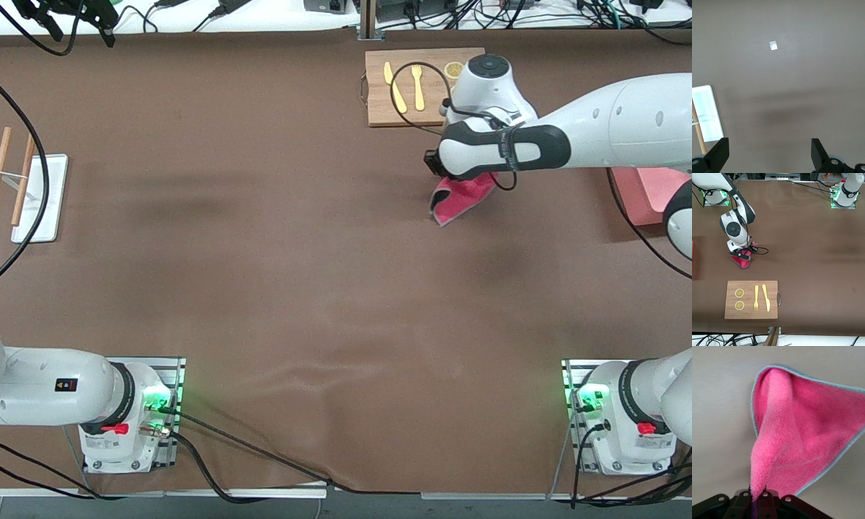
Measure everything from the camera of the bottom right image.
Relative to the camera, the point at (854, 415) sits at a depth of 191 mm.
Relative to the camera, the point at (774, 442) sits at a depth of 143 mm.
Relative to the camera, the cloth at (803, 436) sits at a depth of 193 mm.
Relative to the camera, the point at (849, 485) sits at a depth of 217 mm.
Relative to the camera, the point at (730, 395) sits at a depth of 181 mm.
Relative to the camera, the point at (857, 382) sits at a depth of 186 mm.
